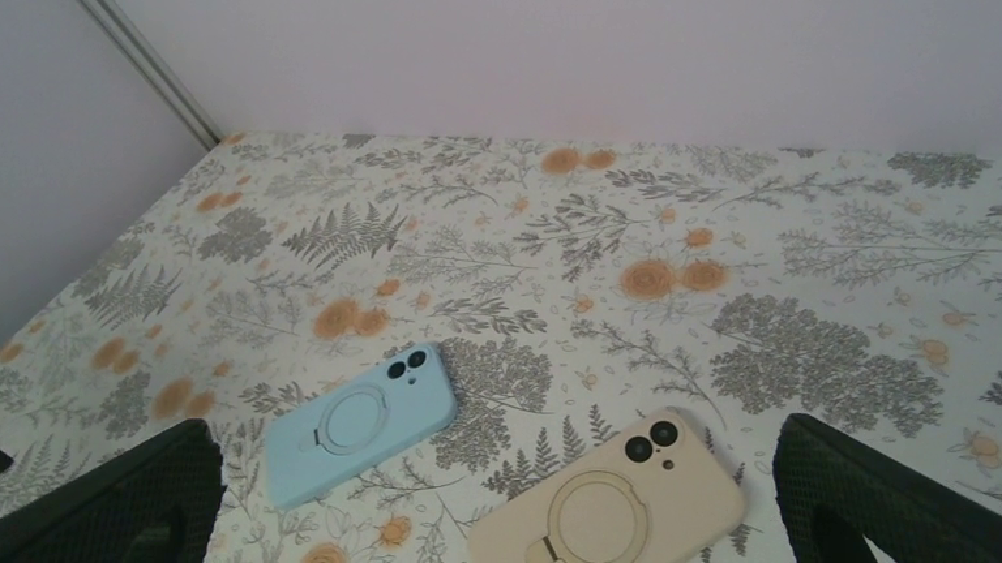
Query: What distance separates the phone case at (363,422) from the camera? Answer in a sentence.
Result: Looking through the camera, the phone case at (363,422) is about 41.4 cm away.
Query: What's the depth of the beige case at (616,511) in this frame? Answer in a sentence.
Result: Looking through the camera, the beige case at (616,511) is about 31.4 cm away.
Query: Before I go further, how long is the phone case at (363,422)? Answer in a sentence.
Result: The real-world length of the phone case at (363,422) comes to approximately 15.0 cm.
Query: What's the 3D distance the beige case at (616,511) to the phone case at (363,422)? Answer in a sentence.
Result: A string stretched from the beige case at (616,511) to the phone case at (363,422) would measure 19.4 cm.
